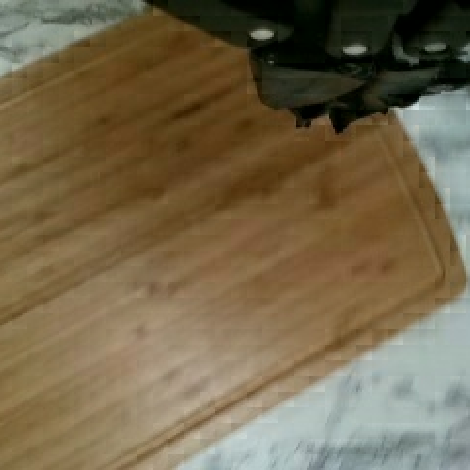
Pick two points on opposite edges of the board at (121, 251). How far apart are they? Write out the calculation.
Physical size ~ 30.0 cm
Opposite edges: (33, 63), (211, 442)
Size in pixels = sqrt((211 - 33)**2 + (442 - 63)**2) = 419 px
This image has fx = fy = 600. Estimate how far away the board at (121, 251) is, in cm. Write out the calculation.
Distance from the camera = focal length * physical size / size in pixels = 600 * 30.0 / 419 = 43.0 cm
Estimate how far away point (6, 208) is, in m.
0.425
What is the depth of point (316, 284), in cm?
42.6
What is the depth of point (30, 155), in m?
0.434
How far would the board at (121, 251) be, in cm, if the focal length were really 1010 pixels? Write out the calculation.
Distance from the camera = focal length * physical size / size in pixels = 1010 * 30.0 / 419 = 72.3 cm
